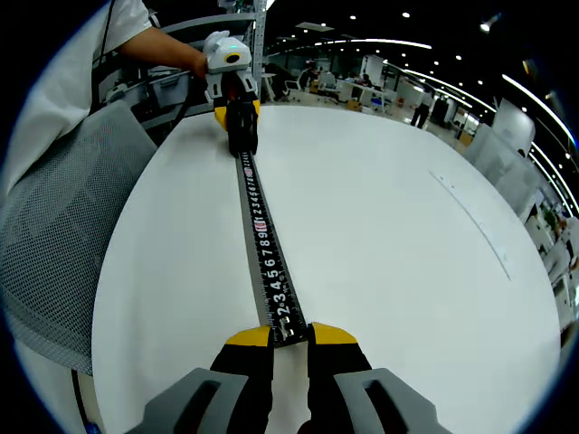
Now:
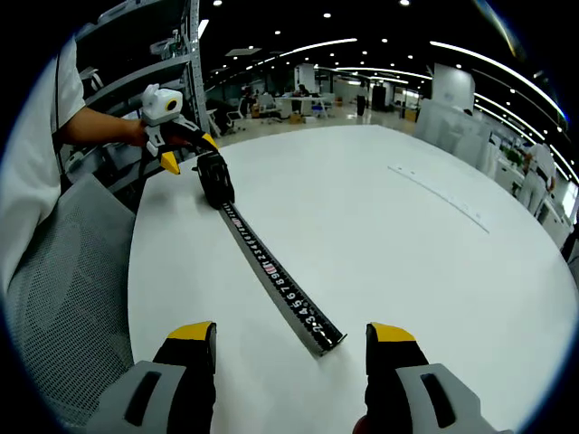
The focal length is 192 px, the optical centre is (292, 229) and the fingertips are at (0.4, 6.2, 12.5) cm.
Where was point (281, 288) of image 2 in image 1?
[263, 251]
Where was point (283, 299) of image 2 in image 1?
[259, 264]
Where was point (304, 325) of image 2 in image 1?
[268, 302]
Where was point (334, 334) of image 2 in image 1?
[298, 323]
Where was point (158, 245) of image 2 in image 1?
[166, 179]
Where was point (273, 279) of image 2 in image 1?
[258, 238]
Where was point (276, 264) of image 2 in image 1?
[269, 223]
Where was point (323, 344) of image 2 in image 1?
[279, 334]
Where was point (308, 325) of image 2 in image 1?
[272, 304]
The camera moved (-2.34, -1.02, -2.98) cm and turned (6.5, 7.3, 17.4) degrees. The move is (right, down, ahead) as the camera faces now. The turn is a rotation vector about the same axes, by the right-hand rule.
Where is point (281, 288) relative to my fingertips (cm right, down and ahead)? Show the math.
In image 1: (263, 251)
Lens distortion: small
Corrected for the turn = (263, 251) rotated by (-6.5, -7.3, -17.4) degrees = (249, 286)
Disparity in x = 249 − 281 = -32 px
Pixels from centre = 249 − 292 = -43 px
Depth = (focal length × move right − pixels from centre × move ahead) / disparity = (192 × (-2.34) − (-43) × (-2.98)) / (-32) = (-449.28 − 128.14) / (-32) = -577.42 / (-32) = 18.0 cm
Right of the camera ≈ -1.0 cm
Down from the camera ≈ 5.8 cm
Offset = (right, down, depth) − fingertips = (-1.0, 5.8, 18.0) − (0.4, 6.2, 12.5) = (-1.4, -0.4, 5.5) cm
If I closed now, would that point be between the fingertips? no
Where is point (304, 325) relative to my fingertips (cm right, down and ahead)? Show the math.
In image 1: (268, 302)
Lens distortion: small
Corrected for the turn = (268, 302) rotated by (-6.5, -7.3, -17.4) degrees = (269, 337)
Disparity in x = 269 − 304 = -35 px
Pixels from centre = 269 − 292 = -23 px
Depth = (focal length × move right − pixels from centre × move ahead) / disparity = (192 × (-2.34) − (-23) × (-2.98)) / (-35) = (-449.28 − 68.54) / (-35) = -517.82 / (-35) = 14.8 cm
Right of the camera ≈ 1.0 cm
Down from the camera ≈ 8.2 cm
Offset = (right, down, depth) − fingertips = (1.0, 8.2, 14.8) − (0.4, 6.2, 12.5) = (0.6, 2.0, 2.3) cm
If I closed now, would that point be between the fingertips? no
